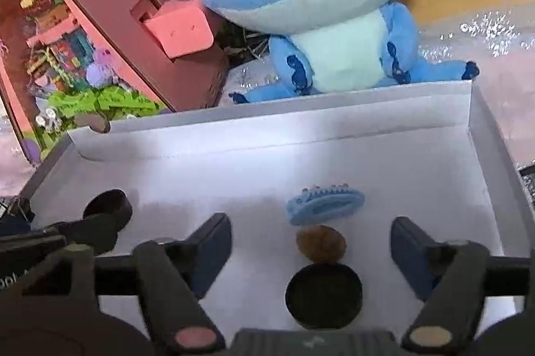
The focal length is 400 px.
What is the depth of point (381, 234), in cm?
18.8
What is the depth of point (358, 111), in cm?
23.7
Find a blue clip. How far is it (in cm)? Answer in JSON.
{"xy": [318, 206], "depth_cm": 19.7}
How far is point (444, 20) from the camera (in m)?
0.313
